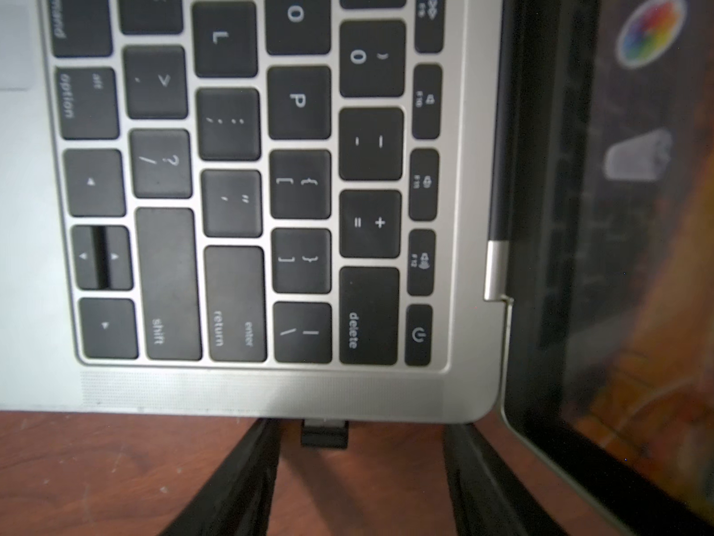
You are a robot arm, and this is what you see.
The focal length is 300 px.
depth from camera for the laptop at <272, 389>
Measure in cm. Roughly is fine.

Approximately 8 cm

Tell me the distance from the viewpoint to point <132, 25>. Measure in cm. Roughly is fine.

Approximately 7 cm

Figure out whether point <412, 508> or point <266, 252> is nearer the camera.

Point <266, 252>

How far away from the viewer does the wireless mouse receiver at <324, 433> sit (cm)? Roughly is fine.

Approximately 9 cm

